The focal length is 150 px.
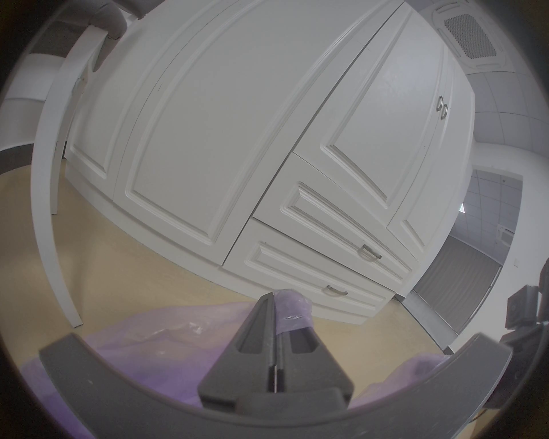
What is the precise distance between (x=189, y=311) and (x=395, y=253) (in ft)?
2.30

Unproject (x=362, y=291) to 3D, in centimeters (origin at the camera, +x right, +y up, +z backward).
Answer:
(35.9, -29.4, -51.2)

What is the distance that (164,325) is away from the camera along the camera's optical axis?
22.9 centimetres

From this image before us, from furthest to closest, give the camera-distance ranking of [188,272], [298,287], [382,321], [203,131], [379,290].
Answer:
[382,321]
[379,290]
[298,287]
[188,272]
[203,131]

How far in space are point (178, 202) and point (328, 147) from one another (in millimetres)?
400

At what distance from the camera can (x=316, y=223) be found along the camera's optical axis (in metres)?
0.39

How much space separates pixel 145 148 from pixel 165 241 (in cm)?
26.3

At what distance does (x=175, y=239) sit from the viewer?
1.205ft

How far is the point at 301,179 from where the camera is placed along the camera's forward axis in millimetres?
345

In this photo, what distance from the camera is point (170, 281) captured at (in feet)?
1.12

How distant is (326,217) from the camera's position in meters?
0.38

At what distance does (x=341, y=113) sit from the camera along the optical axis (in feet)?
0.99

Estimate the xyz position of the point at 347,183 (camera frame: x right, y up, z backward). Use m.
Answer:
(0.194, 0.097, -0.361)

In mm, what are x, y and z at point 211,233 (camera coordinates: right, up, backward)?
(-166, -36, -373)

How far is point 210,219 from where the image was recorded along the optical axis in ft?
1.18

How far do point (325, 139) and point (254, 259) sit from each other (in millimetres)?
366

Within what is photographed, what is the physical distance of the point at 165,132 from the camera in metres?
0.28

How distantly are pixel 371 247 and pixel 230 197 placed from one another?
1.511 feet

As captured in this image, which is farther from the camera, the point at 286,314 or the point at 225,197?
the point at 225,197

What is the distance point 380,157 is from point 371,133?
7.2 centimetres

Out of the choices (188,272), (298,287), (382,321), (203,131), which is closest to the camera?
(203,131)

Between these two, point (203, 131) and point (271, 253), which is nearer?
point (203, 131)

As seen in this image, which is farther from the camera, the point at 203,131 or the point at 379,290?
the point at 379,290
